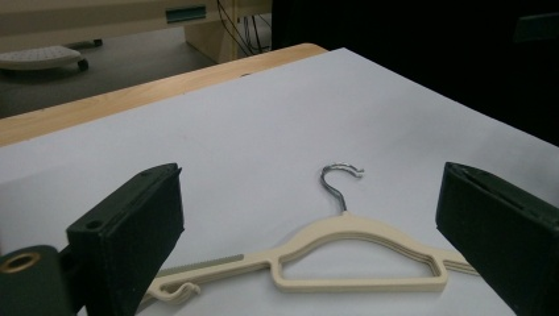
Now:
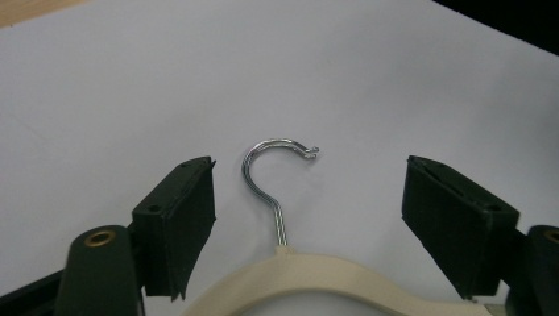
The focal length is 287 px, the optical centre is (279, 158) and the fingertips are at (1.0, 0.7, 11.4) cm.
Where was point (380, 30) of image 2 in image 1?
[402, 109]
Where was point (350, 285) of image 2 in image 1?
[384, 235]
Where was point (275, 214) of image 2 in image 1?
[339, 201]
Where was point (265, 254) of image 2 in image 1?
[335, 218]
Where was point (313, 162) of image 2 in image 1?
[360, 178]
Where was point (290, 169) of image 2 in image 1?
[347, 180]
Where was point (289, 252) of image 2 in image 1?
[349, 214]
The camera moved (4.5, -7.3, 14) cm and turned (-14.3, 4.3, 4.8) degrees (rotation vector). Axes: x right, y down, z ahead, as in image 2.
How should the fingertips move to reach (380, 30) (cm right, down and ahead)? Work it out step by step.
Same point in image 1: (402, 109)
Lens distortion: small
Corrected for the turn = (402, 109) rotated by (14.3, -4.3, -4.8) degrees = (378, 23)
Disparity in y = 23 - 30 = -7 px, too small to triangulate
Depth ≈ 31.5 cm
Right of the camera = (x - centre x) · depth / focal length = (380 - 279) · 31.5 / 287 = 11.1 cm
Down from the camera = (y - centre y) · depth / focal length = (30 - 158) · 31.5 / 287 = -14.0 cm
From the fingertips = (right, down, depth) - fingertips = (11.1, -14.0, 31.5) - (1.0, 0.7, 11.4) = (10.1, -14.7, 20.1) cm
Would the fingertips close on that exact spot? no
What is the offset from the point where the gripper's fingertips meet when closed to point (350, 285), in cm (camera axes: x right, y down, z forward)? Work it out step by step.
Same point in image 1: (384, 235)
Lens distortion: small
Corrected for the turn = (384, 235) rotated by (14.3, -4.3, -4.8) degrees = (360, 153)
Disparity in y = 153 - 285 = -132 px
Pixels from centre = 153 - 158 = -5 px
Depth = (focal length · move down - pixels from centre · move ahead) / disparity = (287 · (-7.3) - (-5) · 14) / (-132) = (-2095.1 - (-70)) / (-132) = -2025.1 / (-132) = 15.3 cm
Right of the camera = (x - centre x) · depth / focal length = (350 - 279) · 15.3 / 287 = 3.8 cm
Down from the camera = (y - centre y) · depth / focal length = (285 - 158) · 15.3 / 287 = 6.8 cm
From the fingertips = (right, down, depth) - fingertips = (3.8, 6.8, 15.3) - (1.0, 0.7, 11.4) = (2.8, 6.1, 3.9) cm
Would the fingertips close on that exact spot? no
